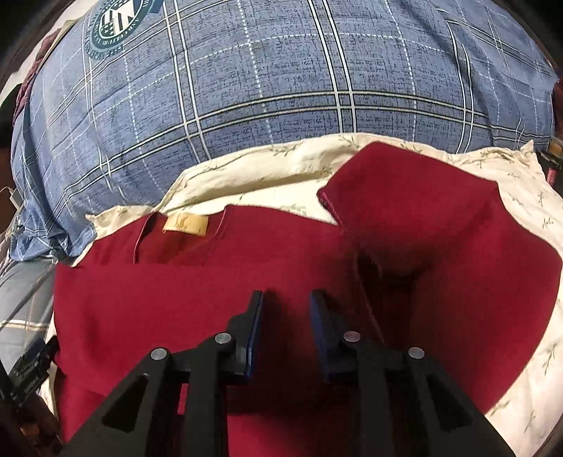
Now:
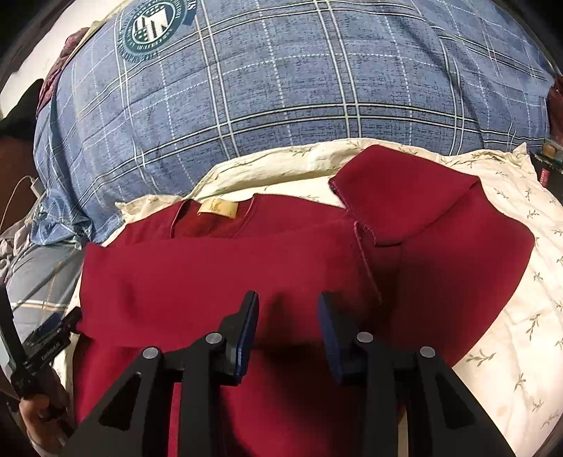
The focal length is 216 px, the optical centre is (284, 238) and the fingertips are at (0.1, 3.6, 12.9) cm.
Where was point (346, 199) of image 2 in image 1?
[341, 214]
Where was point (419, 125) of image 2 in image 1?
[424, 118]
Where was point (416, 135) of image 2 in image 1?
[421, 129]
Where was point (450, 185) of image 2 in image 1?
[463, 191]
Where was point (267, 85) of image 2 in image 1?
[242, 73]
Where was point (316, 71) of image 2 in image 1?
[301, 53]
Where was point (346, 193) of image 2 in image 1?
[342, 203]
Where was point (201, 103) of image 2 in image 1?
[166, 98]
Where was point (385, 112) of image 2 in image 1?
[384, 102]
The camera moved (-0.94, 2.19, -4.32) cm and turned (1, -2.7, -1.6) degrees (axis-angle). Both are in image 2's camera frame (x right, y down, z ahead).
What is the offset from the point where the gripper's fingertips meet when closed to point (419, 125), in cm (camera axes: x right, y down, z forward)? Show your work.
Same point in image 1: (424, 118)
Lens distortion: large, but it has little effect on this depth
Without the rotation = (424, 118) rotated by (-1, 2.7, 1.6) degrees = (441, 123)
Shift in x = 441 - 419 = 22 px
Pixels from centre = 441 - 284 = 157 px
Depth = (focal length * move right - pixels from centre * move ahead) / shift = (216 * (-0.94) - 157 * (-4.32)) / 22 = (-203.04 - (-678.24)) / 22 = 475.2 / 22 = 21.6 cm
Right of the camera ≈ 17.8 cm
Down from the camera ≈ -15.0 cm
Offset = (right, down, depth) - fingertips = (17.8, -15.0, 21.6) - (0.1, 3.6, 12.9) = (17.7, -18.6, 8.7) cm
Would closing now pinch that exact spot? no
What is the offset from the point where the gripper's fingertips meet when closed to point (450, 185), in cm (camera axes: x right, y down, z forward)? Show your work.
Same point in image 1: (463, 191)
Lens distortion: too large to triangulate
Depth ≈ 15.7 cm
Right of the camera ≈ 15.9 cm
Down from the camera ≈ -5.1 cm
Offset = (right, down, depth) - fingertips = (15.9, -5.1, 15.7) - (0.1, 3.6, 12.9) = (15.8, -8.7, 2.8) cm
Would closing now pinch that exact spot? no
